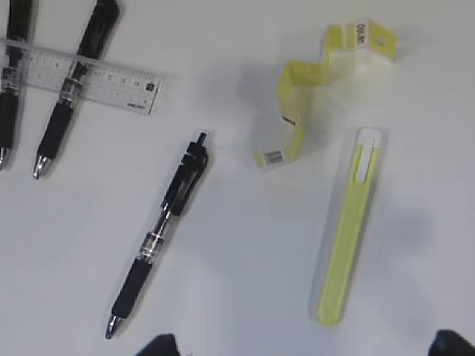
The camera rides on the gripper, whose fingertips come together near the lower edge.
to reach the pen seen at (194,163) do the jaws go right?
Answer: no
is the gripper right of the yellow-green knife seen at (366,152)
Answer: no
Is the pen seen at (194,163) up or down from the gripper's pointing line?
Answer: down
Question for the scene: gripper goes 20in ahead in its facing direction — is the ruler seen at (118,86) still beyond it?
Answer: no
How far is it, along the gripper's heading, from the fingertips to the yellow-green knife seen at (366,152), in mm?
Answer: 223mm
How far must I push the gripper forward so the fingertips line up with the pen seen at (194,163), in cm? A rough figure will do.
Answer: 24cm
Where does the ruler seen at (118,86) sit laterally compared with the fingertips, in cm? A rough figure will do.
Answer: 12cm left
